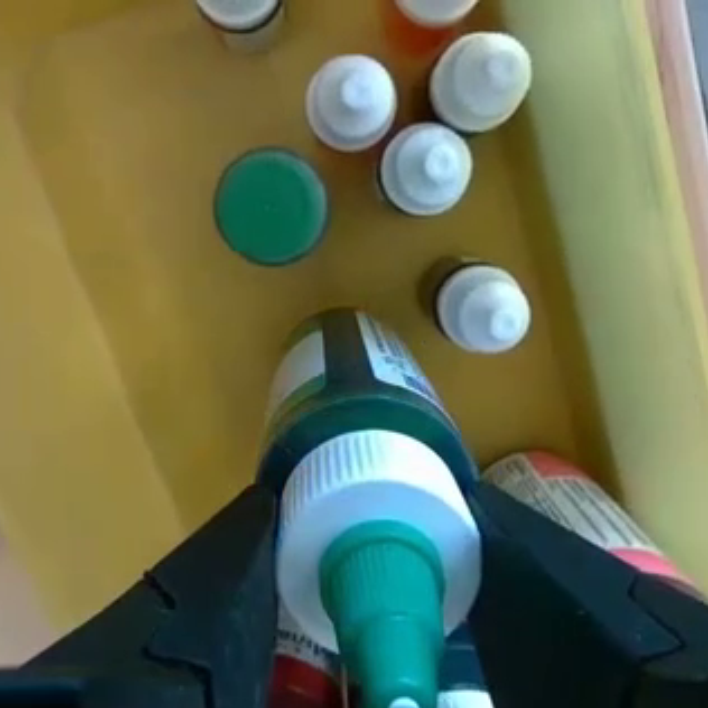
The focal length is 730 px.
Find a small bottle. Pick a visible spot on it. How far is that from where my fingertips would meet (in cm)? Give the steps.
Where the fingertips would meet: at (383, 523), depth ≈ 10.9 cm
Small bottle: at (424, 169), depth ≈ 13.4 cm
Forward = object depth - fingertip depth = 13.4 - 10.9 = 2.5 cm
Right of the fingertips ≈ 1.0 cm
Down from the fingertips ≈ -6.1 cm
Total distance = √(forward² + right² + down²) = √(2.5² + 1.0² + (-6.1)²) = 6.7 cm
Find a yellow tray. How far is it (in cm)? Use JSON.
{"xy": [32, 124], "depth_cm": 17.3}
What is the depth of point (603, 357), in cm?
16.1
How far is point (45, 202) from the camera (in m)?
0.178
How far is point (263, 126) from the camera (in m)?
0.173
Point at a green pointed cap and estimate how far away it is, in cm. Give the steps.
Pixel: (379, 570)
Edge pixels: (337, 627), (442, 627)
Size in the image = 442 - 337 = 105 px
Physical size ≈ 1.2 cm
Distance from the camera = focal length × physical size / size in the image = 730 × 1.2 / 105 = 8.3 cm
